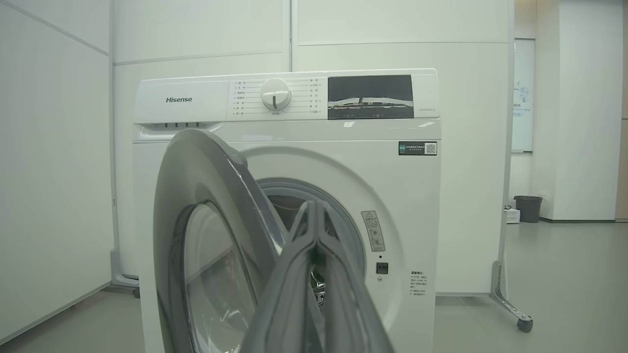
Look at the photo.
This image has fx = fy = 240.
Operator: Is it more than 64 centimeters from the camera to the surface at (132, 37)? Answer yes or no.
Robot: yes
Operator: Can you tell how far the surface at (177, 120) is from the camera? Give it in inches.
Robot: Roughly 17.3 inches from the viewpoint.
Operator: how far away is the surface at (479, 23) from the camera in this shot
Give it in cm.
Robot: I'd estimate 92.5 centimeters.
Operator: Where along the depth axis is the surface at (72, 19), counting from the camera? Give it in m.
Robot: That's 0.864 meters.
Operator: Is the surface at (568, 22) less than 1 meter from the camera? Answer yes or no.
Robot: no
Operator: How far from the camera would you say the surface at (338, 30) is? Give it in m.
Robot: Depth: 0.965 meters.
